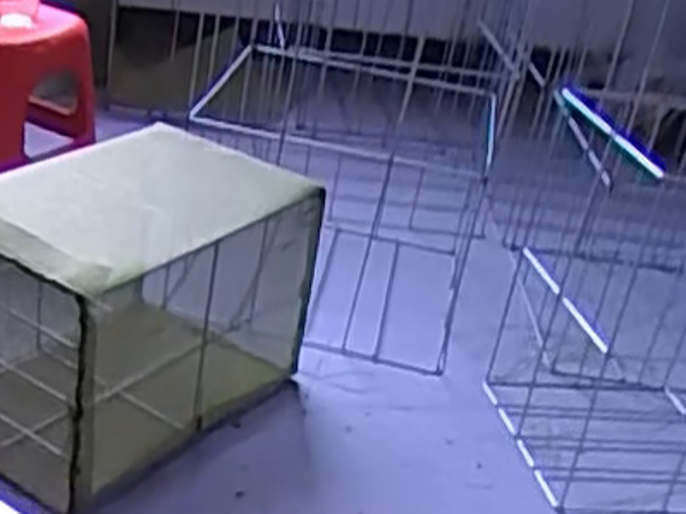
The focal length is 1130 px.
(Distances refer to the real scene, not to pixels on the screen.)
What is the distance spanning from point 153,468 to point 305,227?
0.36m

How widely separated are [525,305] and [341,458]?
46.5 cm

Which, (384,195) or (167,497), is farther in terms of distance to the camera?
(384,195)

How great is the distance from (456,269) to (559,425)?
1.419ft

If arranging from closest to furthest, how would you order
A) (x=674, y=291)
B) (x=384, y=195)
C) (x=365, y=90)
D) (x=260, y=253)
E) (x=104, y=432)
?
(x=104, y=432), (x=260, y=253), (x=674, y=291), (x=384, y=195), (x=365, y=90)

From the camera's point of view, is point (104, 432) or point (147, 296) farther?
point (147, 296)

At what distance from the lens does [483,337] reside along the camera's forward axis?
65.40 inches

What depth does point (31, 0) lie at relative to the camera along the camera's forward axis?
6.042ft

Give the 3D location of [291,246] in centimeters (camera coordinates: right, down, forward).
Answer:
(-6.4, -1.3, 140.2)

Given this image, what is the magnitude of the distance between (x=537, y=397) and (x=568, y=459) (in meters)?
0.12

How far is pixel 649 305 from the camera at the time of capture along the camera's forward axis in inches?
67.63

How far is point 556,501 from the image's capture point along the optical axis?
1.36 m

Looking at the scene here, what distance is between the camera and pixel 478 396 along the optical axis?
154.4cm

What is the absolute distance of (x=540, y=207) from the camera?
205.7cm

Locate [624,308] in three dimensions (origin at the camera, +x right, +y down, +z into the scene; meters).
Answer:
(0.403, 0.075, 1.682)

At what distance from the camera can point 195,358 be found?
1301 mm

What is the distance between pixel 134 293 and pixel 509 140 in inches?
40.59

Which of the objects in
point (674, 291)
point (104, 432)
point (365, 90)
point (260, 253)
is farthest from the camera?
point (365, 90)

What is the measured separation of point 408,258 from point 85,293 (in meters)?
0.87

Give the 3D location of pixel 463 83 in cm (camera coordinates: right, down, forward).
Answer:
(21.6, -31.6, 210.6)

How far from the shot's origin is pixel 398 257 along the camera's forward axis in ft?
6.14

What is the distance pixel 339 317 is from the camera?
1610mm

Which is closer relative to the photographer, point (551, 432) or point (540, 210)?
point (551, 432)
